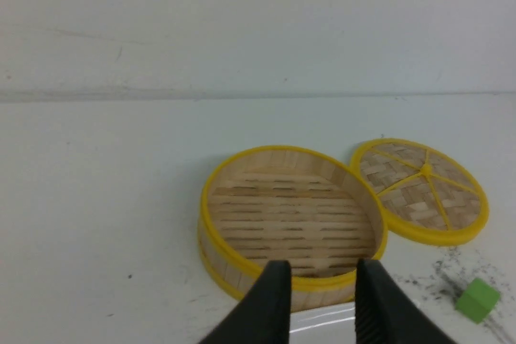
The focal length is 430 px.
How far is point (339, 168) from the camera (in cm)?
59.2
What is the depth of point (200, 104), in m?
0.720
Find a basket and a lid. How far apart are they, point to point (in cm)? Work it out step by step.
Basket: pixel (292, 209), depth ≈ 55.9 cm
Lid: pixel (432, 196), depth ≈ 63.5 cm
Offset in the image plane ≈ 20.3 cm
Depth offset = 63.5 - 55.9 = 7.6 cm
Distance = √(offset in the image plane² + depth offset²) = √(20.3² + 7.6²) = 21.7 cm
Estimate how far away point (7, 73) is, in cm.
60.3
